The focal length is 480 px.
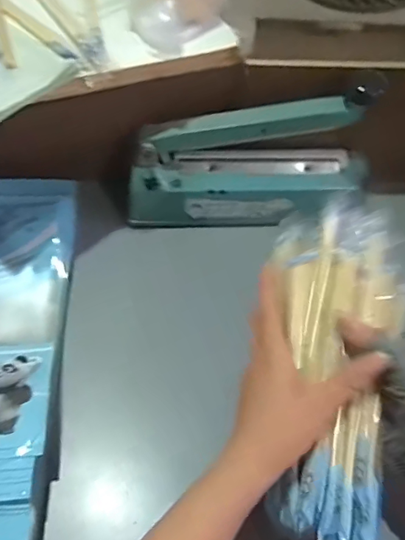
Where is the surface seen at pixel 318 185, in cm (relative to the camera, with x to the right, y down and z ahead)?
(14.6, -10.5, 61.7)

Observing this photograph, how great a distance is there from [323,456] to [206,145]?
0.378 m

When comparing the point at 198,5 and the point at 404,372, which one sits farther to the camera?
the point at 198,5

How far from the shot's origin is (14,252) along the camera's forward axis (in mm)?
544

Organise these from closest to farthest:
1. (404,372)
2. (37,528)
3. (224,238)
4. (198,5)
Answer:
(404,372), (37,528), (198,5), (224,238)

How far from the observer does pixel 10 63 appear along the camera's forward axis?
48.0cm

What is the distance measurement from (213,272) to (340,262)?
47.9 cm

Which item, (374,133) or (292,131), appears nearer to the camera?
(292,131)

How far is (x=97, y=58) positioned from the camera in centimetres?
49.5

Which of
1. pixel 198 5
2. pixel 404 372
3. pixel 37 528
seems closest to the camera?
pixel 404 372

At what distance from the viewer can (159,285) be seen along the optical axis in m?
0.839

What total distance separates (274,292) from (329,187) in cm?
28.7

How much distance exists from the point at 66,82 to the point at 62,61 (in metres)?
0.026

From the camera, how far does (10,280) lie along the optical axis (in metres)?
0.529

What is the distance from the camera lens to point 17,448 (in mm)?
396

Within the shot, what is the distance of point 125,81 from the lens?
1.624ft

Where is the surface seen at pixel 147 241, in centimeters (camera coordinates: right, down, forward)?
(-9.4, -4.7, 81.8)

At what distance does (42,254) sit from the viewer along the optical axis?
55.1 cm

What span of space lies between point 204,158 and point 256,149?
6.7 centimetres

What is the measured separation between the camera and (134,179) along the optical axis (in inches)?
23.21

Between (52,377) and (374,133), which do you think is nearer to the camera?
(52,377)

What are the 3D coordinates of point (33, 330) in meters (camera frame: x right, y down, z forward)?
(-0.181, 0.066, 0.503)
